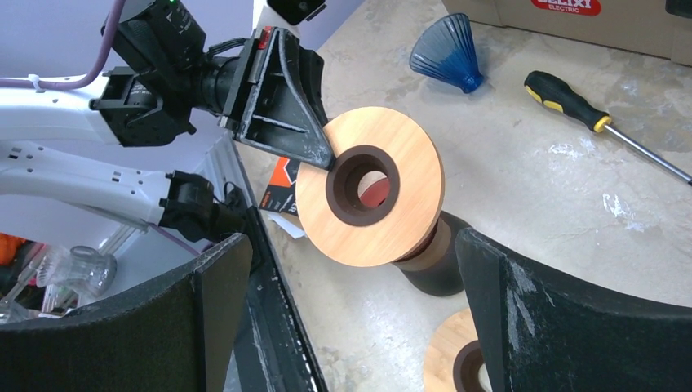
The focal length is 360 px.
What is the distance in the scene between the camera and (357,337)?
42.1 cm

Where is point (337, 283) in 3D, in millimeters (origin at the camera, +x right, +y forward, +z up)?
(-20, 470, -109)

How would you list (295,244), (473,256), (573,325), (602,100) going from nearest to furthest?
(573,325), (473,256), (602,100), (295,244)

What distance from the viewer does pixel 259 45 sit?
29.5cm

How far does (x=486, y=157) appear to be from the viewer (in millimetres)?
421

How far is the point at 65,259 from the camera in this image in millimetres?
767

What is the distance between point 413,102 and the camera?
0.526 meters

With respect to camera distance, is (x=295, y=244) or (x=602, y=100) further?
(x=295, y=244)

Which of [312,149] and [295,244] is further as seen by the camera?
[295,244]

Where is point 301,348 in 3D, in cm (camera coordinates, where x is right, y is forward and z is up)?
(-6.6, 45.7, -19.0)

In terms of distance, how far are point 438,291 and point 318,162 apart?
0.201 metres

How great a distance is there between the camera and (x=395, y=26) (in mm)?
628

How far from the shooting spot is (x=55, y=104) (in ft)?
1.125

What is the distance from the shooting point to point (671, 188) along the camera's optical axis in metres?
0.307

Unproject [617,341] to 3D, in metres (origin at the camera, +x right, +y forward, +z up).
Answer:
(0.042, 0.056, -0.022)

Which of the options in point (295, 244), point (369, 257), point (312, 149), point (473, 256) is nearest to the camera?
point (473, 256)

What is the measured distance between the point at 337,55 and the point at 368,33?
0.073 metres

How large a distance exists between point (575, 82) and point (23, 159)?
2.145 feet

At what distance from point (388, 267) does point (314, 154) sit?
21.0 cm

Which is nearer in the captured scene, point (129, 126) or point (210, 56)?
point (210, 56)

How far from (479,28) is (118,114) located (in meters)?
0.474

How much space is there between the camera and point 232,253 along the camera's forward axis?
12.4 centimetres

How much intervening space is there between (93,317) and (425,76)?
535 millimetres
